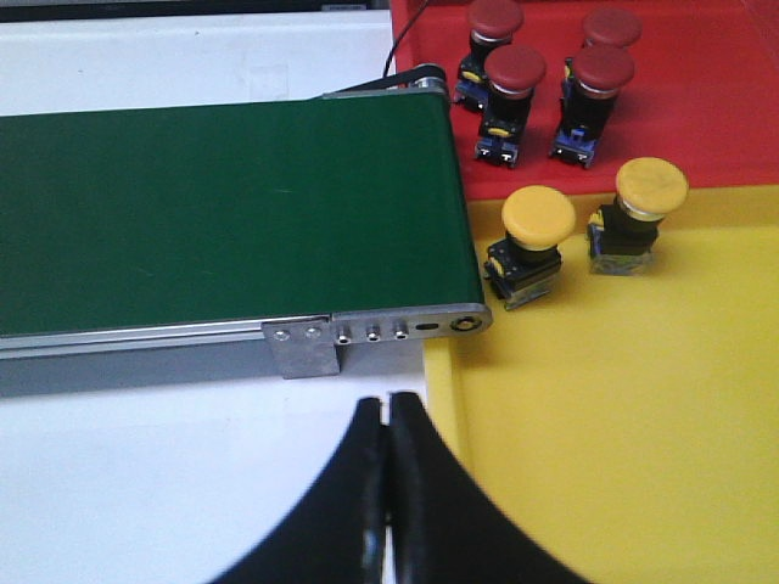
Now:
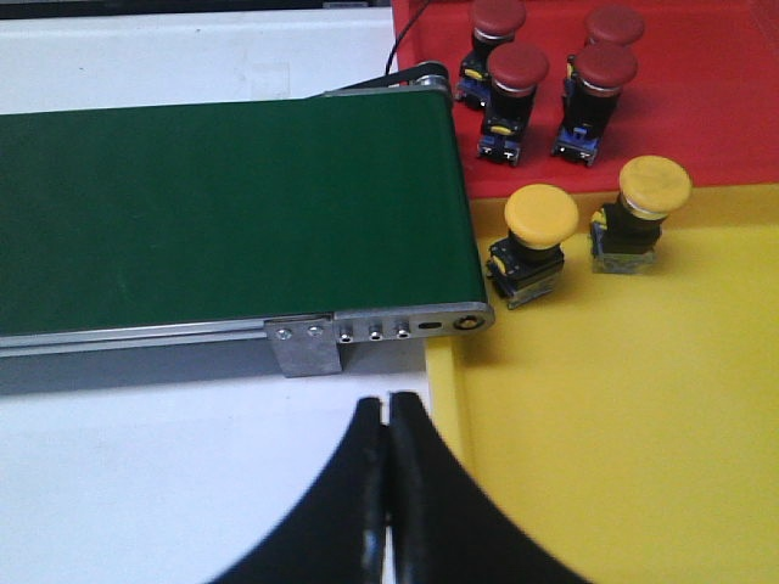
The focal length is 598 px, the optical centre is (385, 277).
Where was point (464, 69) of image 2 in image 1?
[462, 72]
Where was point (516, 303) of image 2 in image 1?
[514, 304]
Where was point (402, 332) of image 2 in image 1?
[399, 334]
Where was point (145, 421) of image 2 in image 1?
[144, 422]
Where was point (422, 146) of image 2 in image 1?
[420, 148]
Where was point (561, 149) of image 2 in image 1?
[559, 150]
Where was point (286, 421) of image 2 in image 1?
[285, 422]
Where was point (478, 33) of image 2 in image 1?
[476, 36]
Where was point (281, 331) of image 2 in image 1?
[279, 332]
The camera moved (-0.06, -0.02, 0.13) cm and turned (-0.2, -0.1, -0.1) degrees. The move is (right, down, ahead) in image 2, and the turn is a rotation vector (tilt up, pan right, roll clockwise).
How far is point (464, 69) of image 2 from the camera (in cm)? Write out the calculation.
Same point in image 1: (462, 72)
Lens distortion: small
Without the rotation = (462, 72) rotated by (0.2, 0.1, 0.1) degrees = (464, 70)
Parallax in y = 70 - 69 = 1 px, too small to triangulate
Estimated depth ≈ 43.1 cm
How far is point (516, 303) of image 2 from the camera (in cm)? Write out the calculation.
Same point in image 1: (514, 304)
Lens distortion: small
Without the rotation = (514, 304) rotated by (0.2, 0.1, 0.1) degrees = (515, 302)
Parallax in x = 515 - 516 = -1 px, too small to triangulate
Estimated depth ≈ 36.2 cm
